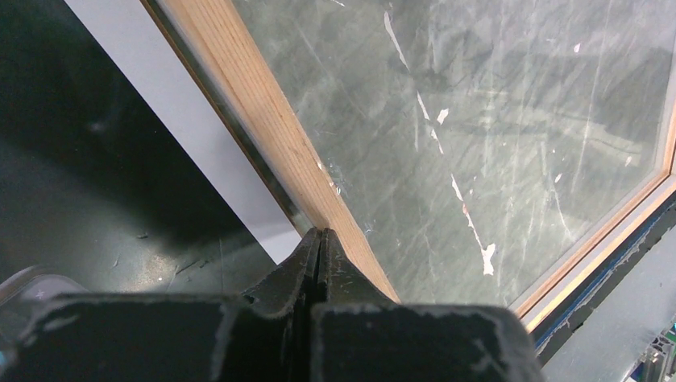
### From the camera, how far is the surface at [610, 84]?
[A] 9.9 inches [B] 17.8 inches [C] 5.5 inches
A

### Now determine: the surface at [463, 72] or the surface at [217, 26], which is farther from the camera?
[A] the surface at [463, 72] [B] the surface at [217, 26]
A

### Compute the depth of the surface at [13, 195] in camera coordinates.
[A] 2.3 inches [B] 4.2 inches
B

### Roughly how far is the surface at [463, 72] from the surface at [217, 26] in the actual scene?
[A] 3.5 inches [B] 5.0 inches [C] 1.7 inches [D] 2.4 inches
B

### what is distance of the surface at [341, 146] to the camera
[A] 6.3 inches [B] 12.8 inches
A

